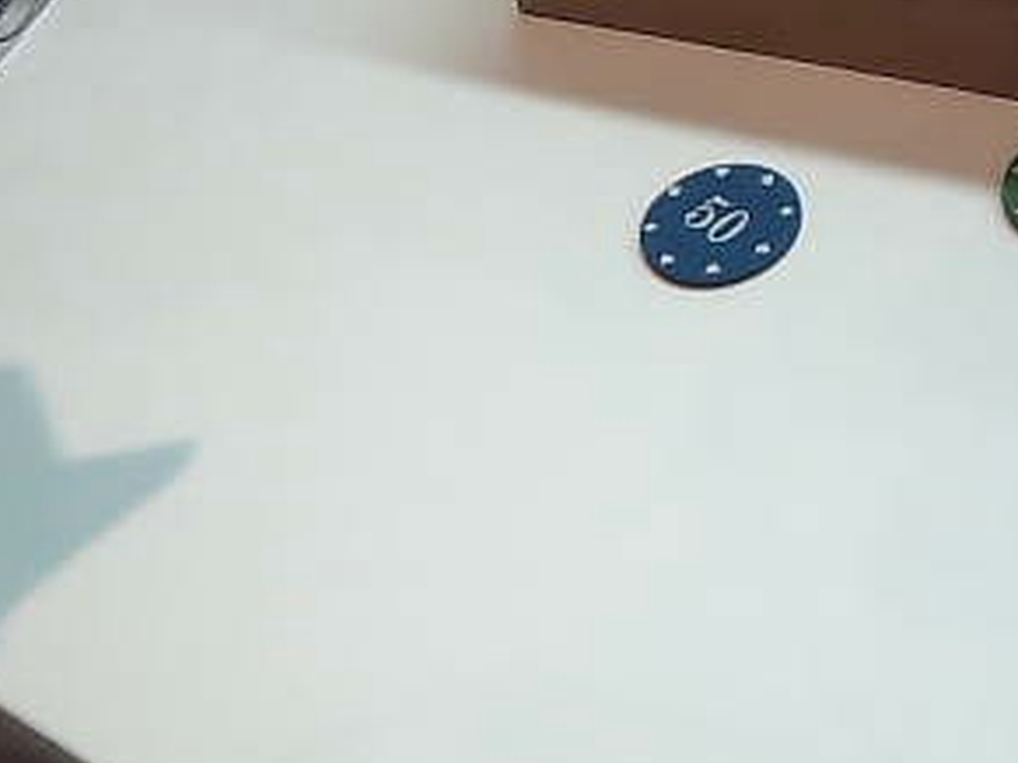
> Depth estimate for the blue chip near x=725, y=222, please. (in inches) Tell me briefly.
The camera is separated from the blue chip near x=725, y=222 by 15.1 inches.
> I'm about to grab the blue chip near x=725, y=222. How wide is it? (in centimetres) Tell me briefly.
The blue chip near x=725, y=222 is approximately 3.8 centimetres in width.
